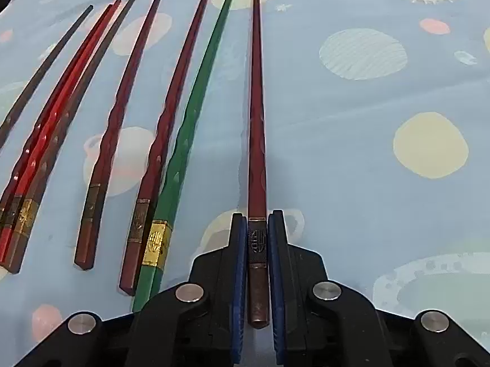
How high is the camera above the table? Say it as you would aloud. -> twelve centimetres
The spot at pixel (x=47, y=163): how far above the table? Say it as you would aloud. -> zero centimetres
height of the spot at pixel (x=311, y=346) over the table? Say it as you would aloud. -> five centimetres
